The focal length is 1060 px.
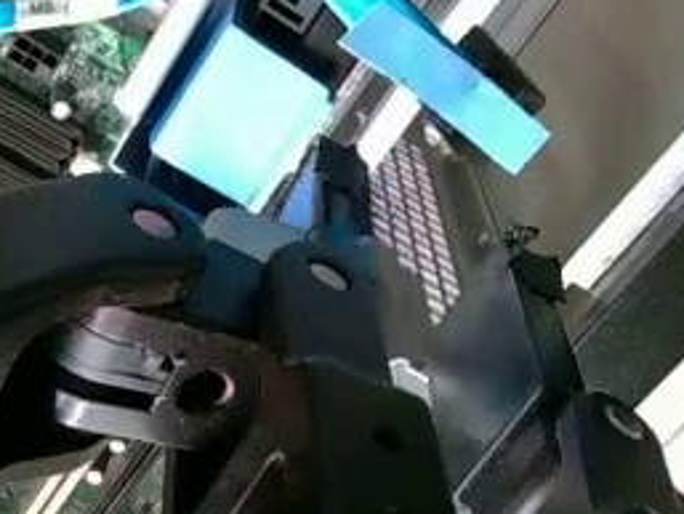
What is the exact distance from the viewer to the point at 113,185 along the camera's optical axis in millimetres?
113

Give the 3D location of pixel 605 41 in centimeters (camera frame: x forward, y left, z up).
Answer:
(28.1, -6.9, 5.6)

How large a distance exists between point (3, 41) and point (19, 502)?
0.594 ft

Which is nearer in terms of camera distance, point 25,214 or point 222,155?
point 25,214

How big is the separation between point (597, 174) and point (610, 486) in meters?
0.149

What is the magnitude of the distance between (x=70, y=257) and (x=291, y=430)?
2.6cm

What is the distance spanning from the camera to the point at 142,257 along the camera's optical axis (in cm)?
10.3

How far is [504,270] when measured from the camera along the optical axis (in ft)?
0.476

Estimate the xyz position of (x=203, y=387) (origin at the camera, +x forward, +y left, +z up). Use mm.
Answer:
(109, 14, -14)

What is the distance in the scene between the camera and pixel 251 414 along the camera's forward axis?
0.109 m

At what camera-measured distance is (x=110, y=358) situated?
0.105 meters

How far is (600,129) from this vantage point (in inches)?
10.21

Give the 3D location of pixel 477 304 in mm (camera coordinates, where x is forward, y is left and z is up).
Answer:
(145, -19, -7)

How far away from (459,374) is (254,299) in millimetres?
39

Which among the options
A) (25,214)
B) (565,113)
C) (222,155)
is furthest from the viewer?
(565,113)

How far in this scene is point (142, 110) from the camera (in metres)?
0.191

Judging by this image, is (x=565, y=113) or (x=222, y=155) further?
(x=565, y=113)

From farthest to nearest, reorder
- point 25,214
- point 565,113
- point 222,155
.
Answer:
point 565,113, point 222,155, point 25,214

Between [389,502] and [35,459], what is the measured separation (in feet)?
0.141

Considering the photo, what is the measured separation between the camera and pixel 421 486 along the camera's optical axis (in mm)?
86

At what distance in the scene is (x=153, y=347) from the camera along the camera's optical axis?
0.344 feet
